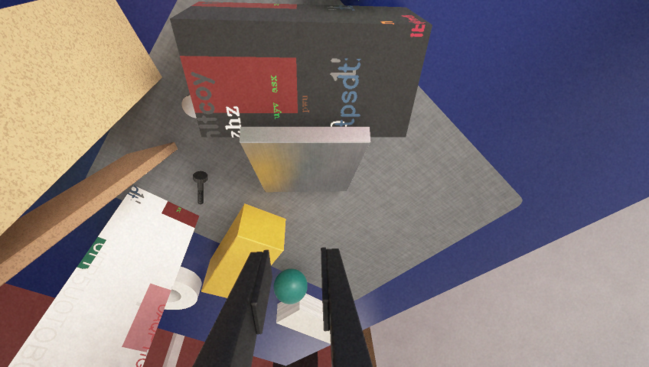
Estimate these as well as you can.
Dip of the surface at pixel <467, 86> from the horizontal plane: 0°
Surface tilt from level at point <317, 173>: 33°
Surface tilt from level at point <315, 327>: 0°
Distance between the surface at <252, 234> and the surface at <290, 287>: 9.8 cm
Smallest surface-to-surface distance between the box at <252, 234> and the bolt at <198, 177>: 3.5 cm
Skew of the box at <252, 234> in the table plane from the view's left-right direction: 58°
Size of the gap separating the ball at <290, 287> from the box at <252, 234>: 2.9 cm
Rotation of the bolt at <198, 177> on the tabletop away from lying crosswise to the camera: 76°
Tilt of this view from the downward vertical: 40°
